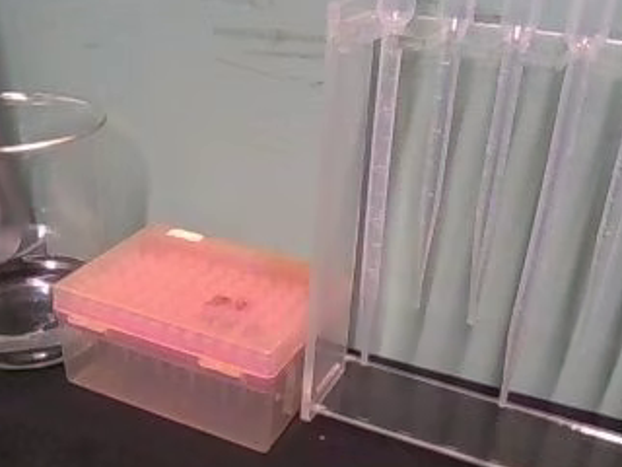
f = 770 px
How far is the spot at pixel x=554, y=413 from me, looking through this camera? 37 cm.
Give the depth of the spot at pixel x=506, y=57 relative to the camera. 29 cm.
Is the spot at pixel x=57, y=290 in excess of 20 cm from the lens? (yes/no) Yes.
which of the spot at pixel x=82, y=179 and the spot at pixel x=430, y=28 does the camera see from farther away The spot at pixel x=82, y=179.
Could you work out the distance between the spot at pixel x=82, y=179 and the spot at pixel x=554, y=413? 25 cm.
